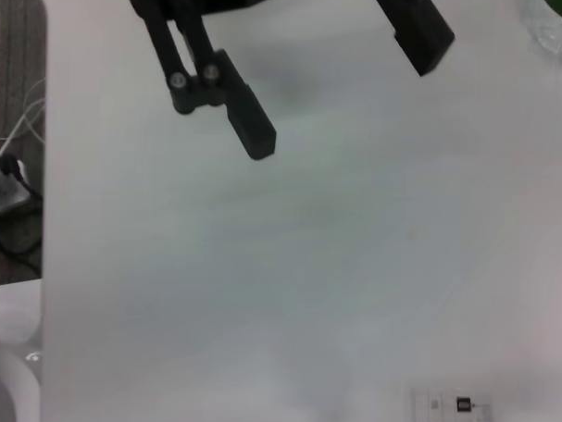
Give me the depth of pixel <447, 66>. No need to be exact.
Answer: Maybe 0.27 metres.
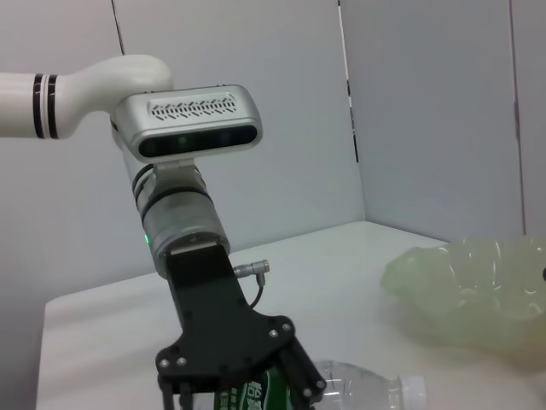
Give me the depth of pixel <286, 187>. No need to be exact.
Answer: Maybe 0.97 metres.
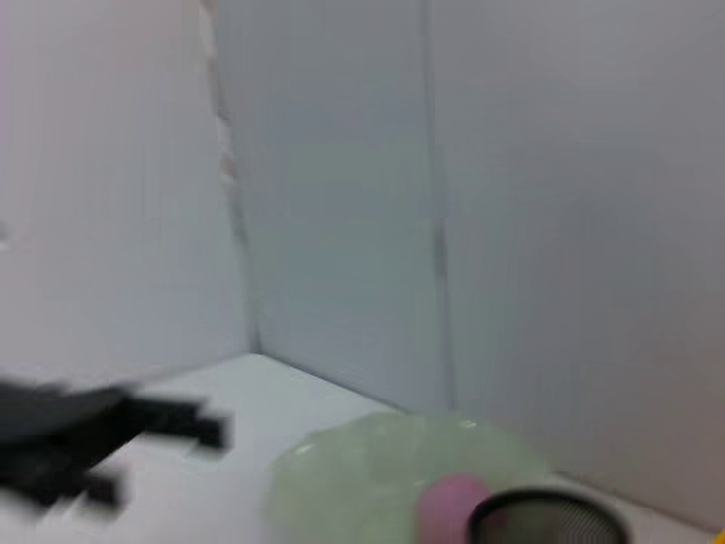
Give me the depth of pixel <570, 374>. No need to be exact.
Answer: Maybe 0.57 metres.
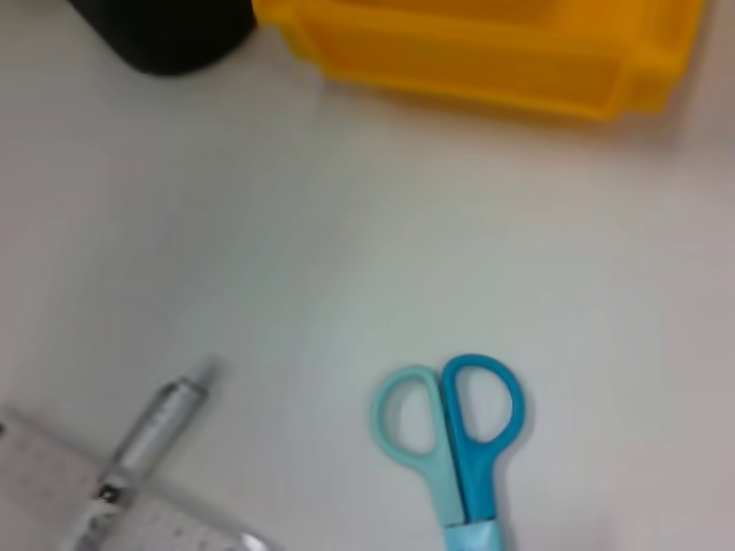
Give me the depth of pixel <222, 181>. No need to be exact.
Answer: Maybe 0.29 metres.
